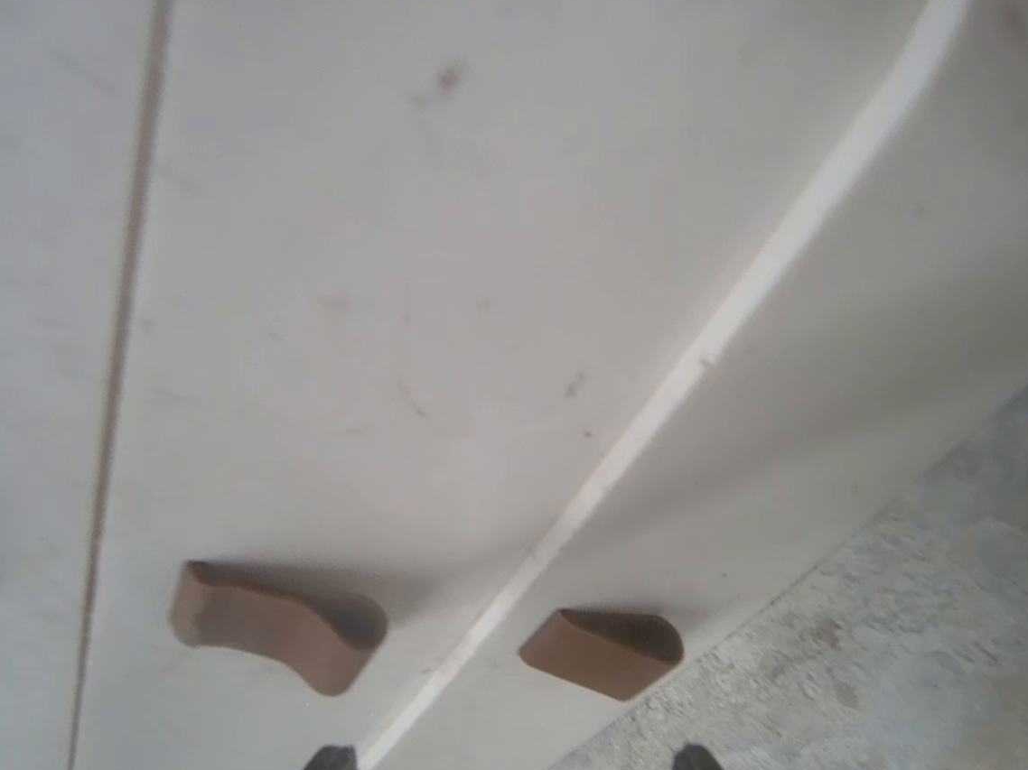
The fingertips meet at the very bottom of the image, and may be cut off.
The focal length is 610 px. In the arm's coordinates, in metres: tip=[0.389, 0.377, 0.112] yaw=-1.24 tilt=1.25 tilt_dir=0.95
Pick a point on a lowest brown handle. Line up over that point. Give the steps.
Lowest brown handle: at (601, 650)
Going straight down, the gripper lands at: (869, 752)
Offset right in the picture ≈ -0.031 m
Offset up in the picture ≈ 0.020 m
Picture right, in the arm's axes = (cos(yaw), sin(yaw)) = (cos(-1.24), sin(-1.24)) = (0.325, -0.946)
Picture up, in the arm's axes = (-sin(yaw), cos(yaw)) = (0.946, 0.325)
Move = offset right * picture right + offset up * picture up = -0.031 * (0.325, -0.946) + 0.020 * (0.946, 0.325) = (0.009, 0.036) m
New position = tip + move = (0.389, 0.377) + (0.009, 0.036) = (0.398, 0.413) m
Distance to move = sqrt(0.009^2 + 0.036^2) = 0.037 m
Lined up before moving (within 0.02 m)? 0.037 >= 0.02, so no
